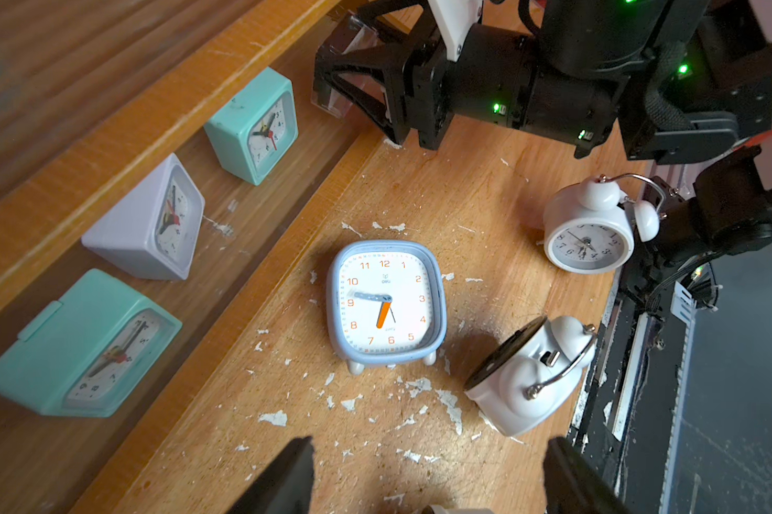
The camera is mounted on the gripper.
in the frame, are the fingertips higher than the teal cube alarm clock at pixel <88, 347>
no

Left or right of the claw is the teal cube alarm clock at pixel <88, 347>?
left

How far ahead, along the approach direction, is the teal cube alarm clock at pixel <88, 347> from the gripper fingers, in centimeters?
6.7

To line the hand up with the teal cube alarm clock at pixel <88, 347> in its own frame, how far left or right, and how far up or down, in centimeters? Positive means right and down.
-15.8, 2.4

